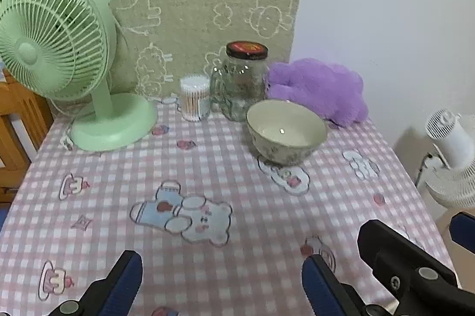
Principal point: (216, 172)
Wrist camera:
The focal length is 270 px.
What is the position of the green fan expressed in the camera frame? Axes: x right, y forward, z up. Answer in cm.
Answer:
(-19.3, 24.2, 15.8)
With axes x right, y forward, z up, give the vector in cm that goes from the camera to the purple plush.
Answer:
(19.1, 45.8, 18.5)
